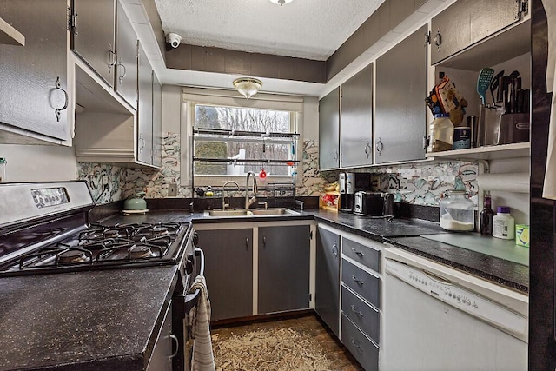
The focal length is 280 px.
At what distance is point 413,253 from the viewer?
1303 millimetres

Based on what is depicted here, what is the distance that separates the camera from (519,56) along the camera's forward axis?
1.42 metres

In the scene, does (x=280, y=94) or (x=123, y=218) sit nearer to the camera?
(x=123, y=218)

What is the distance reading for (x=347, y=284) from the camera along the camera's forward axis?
6.23ft

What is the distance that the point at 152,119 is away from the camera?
233 cm

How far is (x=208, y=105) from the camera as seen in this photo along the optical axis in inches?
114

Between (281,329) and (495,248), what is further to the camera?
(281,329)

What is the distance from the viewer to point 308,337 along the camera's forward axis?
2158 mm

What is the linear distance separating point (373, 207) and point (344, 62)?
4.03 ft

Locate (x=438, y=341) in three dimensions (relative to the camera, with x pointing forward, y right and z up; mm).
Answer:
(1126, 635, -616)

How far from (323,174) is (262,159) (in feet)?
2.32

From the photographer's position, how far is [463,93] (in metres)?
1.57

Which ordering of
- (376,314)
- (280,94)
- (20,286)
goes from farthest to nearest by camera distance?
(280,94)
(376,314)
(20,286)

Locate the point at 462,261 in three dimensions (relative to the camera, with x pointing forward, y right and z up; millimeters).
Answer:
(1093, 710, -291)

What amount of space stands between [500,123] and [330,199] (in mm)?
1737

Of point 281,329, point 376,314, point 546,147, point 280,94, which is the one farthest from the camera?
point 280,94

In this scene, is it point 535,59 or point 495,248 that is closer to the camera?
point 535,59

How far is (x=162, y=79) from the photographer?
264cm

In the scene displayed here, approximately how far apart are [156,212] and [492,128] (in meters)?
2.52

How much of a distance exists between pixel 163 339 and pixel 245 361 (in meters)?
1.39

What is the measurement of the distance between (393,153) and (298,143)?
1392 millimetres

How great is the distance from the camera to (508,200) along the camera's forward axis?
152 cm

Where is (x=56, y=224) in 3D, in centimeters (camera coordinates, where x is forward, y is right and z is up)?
(131, -102, -18)
